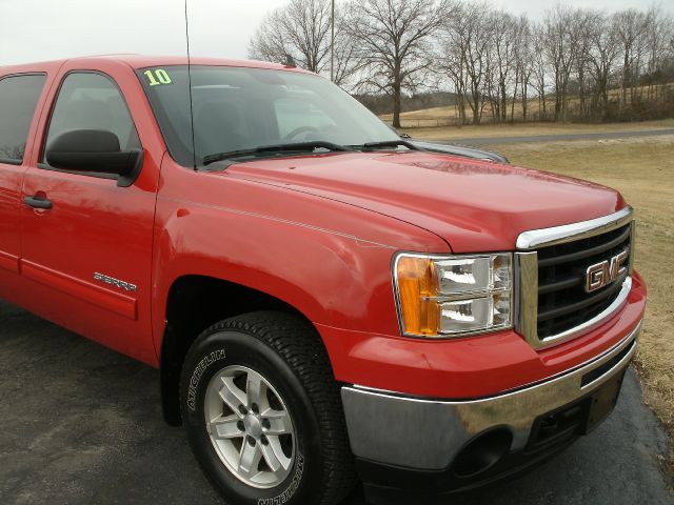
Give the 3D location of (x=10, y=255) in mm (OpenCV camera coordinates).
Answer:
(-1832, 15, 3617)

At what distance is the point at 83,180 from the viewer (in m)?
3.07

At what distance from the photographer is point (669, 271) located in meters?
6.23

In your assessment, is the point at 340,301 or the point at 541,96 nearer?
the point at 340,301

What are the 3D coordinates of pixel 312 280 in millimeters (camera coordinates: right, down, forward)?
(-80, 90, 2090)

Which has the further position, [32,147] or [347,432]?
[32,147]

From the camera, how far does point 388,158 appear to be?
309 centimetres

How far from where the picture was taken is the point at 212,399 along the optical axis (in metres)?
2.55

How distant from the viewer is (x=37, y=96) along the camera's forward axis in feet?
11.9

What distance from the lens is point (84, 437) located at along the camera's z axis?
315cm

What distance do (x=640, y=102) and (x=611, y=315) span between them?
56.0 meters

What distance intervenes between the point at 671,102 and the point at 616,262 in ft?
186

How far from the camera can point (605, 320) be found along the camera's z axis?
97.6 inches

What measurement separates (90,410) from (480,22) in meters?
62.6

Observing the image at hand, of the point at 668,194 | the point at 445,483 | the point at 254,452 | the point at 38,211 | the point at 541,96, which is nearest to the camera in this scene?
the point at 445,483

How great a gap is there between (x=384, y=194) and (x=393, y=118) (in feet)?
189

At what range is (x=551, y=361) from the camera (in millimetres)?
2096

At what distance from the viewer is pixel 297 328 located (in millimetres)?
2238

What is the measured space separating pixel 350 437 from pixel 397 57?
2137 inches

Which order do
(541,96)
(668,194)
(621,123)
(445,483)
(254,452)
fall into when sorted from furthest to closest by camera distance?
(541,96) > (621,123) > (668,194) > (254,452) > (445,483)

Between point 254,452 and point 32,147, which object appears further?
point 32,147

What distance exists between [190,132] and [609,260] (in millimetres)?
1846

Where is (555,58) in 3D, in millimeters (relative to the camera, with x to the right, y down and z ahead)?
(20476, -18207, 60500)
